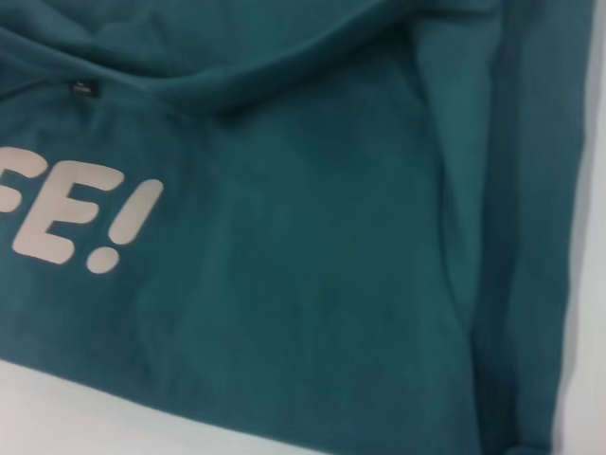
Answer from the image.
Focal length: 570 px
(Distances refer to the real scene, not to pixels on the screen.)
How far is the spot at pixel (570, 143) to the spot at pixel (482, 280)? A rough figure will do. 0.07 meters.
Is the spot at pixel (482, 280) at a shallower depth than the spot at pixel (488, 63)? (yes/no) Yes.
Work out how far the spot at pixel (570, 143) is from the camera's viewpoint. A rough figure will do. 0.23 meters.
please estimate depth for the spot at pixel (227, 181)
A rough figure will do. 0.26 meters.
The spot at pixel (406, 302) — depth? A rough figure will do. 0.21 meters.
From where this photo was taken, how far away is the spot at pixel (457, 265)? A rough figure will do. 0.22 meters.
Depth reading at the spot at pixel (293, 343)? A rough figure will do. 0.22 meters.
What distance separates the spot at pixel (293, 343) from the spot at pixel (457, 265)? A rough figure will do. 0.07 meters.
